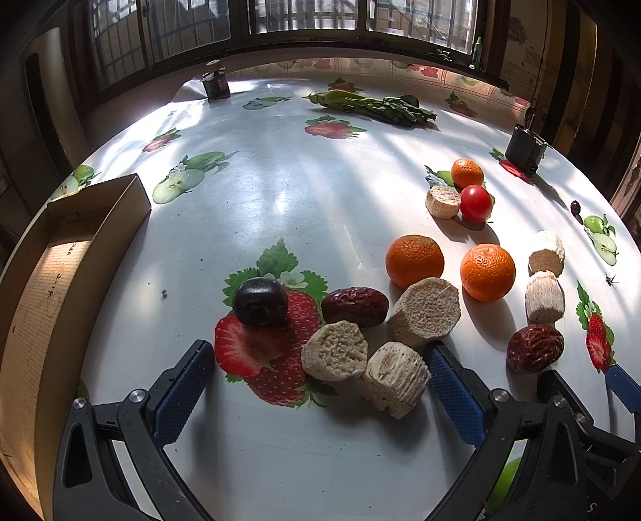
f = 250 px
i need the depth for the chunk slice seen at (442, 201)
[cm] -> Approximately 15.6 centimetres.
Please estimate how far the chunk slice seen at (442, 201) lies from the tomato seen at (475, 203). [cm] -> I get 2.8 centimetres.
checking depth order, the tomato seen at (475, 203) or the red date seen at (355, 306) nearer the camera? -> It's the red date.
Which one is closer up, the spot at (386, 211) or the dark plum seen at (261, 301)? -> the dark plum seen at (261, 301)
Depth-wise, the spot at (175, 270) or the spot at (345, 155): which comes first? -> The spot at (175, 270), I think.
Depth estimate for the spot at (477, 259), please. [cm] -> I'd estimate 11.7 centimetres.
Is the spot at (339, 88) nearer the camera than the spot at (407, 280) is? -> Nope
